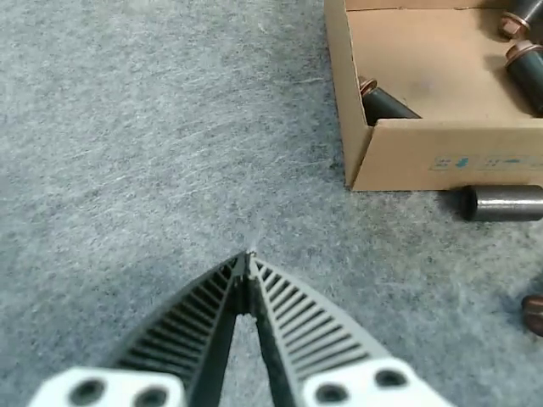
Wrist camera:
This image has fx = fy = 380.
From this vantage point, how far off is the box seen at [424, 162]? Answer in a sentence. From where the picture was taken, the box seen at [424, 162] is about 176 millimetres away.
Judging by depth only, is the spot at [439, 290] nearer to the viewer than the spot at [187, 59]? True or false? true
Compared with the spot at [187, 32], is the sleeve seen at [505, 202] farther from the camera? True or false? false
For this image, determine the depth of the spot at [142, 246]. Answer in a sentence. The spot at [142, 246] sits 190 millimetres from the camera.
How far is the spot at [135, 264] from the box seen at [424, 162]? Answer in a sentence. From the spot at [135, 264] to the box seen at [424, 162] it is 145 millimetres.
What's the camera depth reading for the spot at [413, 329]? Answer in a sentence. From the viewpoint of this photo, the spot at [413, 329] is 168 millimetres away.
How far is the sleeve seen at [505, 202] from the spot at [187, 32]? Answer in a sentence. The sleeve seen at [505, 202] and the spot at [187, 32] sit about 219 millimetres from each other.
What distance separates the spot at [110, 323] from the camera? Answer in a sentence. By my estimate, the spot at [110, 323] is 173 millimetres from the camera.
